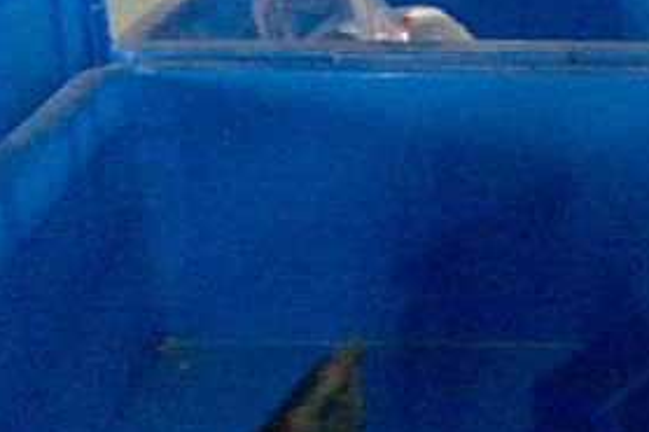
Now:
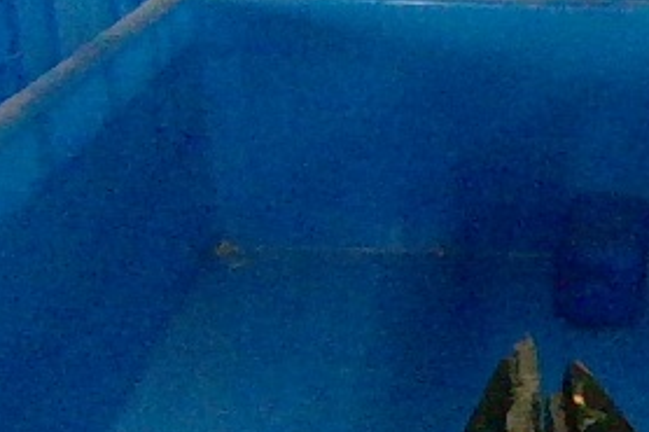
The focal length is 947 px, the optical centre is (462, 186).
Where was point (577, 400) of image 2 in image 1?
on the gripper
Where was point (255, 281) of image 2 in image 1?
[206, 386]
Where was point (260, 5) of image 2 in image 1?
[201, 80]
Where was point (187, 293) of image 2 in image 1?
[128, 405]
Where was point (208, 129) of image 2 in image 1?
[149, 216]
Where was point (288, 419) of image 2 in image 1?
out of view
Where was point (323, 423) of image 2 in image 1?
out of view
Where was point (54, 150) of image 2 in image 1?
out of view
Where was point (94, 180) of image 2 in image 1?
out of view
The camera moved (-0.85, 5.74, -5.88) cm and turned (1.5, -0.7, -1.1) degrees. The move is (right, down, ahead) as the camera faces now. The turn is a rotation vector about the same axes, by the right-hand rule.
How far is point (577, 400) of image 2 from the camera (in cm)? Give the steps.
Match in image 1: it moves with the camera, so can't triangulate
Depth by eye ≈ 9.4 cm
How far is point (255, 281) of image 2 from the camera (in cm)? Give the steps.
Match in image 1: (206, 386)
Lens distortion: small
With the camera's turn undone = (206, 386) rotated by (-1.5, 0.7, 1.1) degrees = (213, 406)
Disparity in y = 406 − 281 = 125 px
Pixels from centre = 406 − 186 = 220 px
Depth = (focal length × move down − pixels from centre × move ahead) ÷ disparity = (947 × 5.74 − 220 × (-5.88)) ÷ 125 = (5435.78 − (-1293.6)) ÷ 125 = 6729.38 ÷ 125 = 53.8 cm
